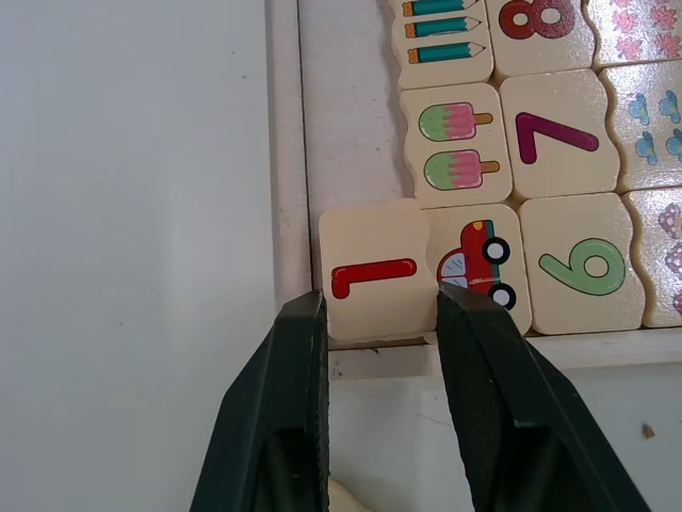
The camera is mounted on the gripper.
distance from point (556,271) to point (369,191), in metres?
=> 0.055 metres
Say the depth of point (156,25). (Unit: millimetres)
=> 140 millimetres
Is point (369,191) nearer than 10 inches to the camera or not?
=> Yes
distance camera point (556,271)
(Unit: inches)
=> 4.3 inches
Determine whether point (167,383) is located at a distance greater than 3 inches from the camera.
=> Yes
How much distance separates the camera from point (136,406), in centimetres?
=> 11.7 centimetres
